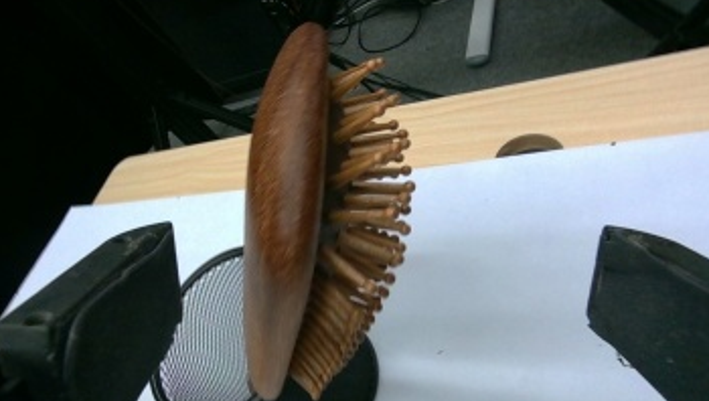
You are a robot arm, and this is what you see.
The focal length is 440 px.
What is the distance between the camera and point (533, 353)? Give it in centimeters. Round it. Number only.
23

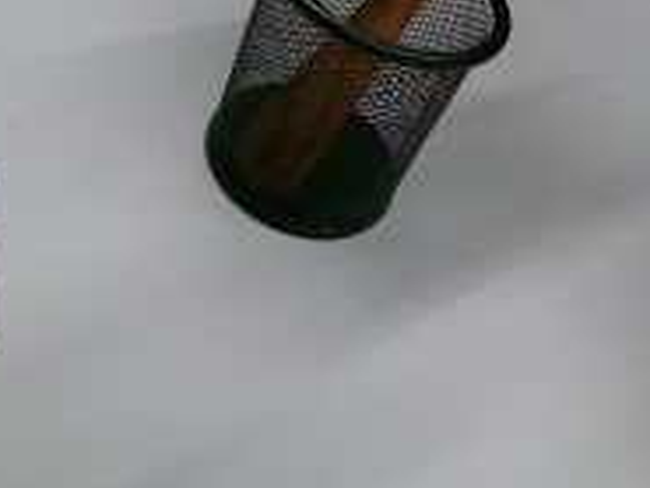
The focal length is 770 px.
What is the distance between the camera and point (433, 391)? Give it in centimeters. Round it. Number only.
28

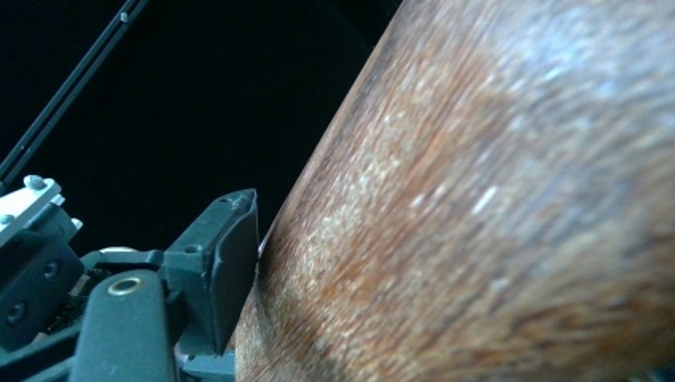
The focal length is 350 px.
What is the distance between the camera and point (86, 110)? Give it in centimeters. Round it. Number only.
94

